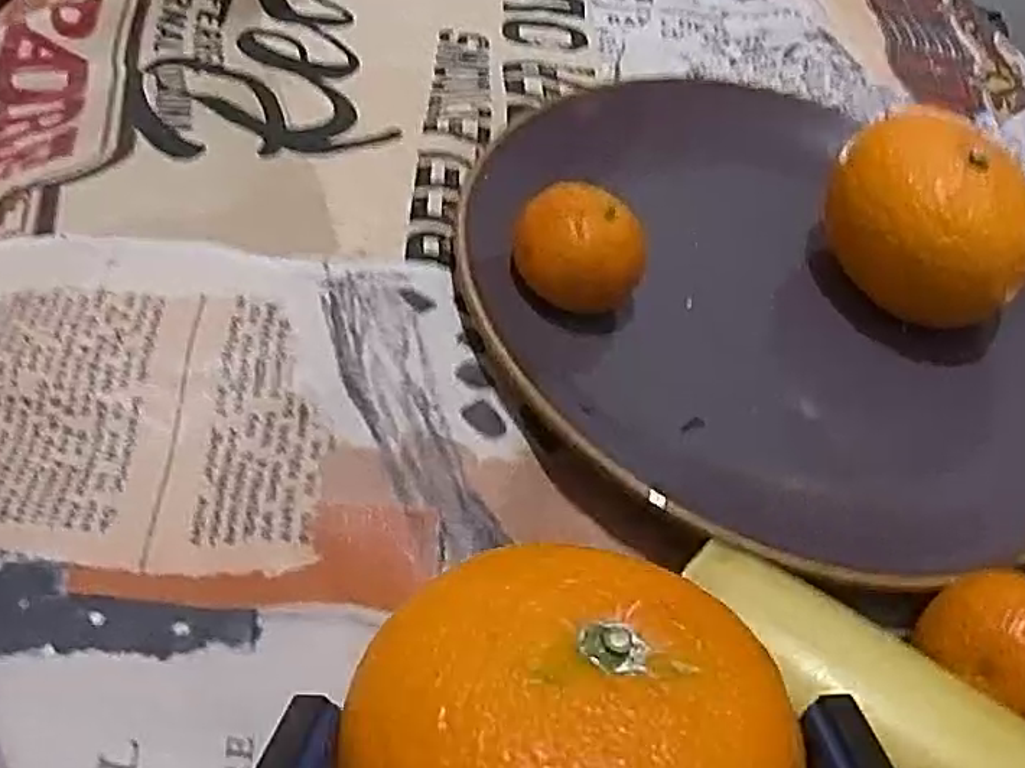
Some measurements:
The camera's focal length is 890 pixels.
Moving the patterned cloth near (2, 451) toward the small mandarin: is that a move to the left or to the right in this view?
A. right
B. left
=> A
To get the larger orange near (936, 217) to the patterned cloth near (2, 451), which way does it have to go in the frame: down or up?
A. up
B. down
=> B
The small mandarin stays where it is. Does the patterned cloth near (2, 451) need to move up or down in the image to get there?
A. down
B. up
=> B
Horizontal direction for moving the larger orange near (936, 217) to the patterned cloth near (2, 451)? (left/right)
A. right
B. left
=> B
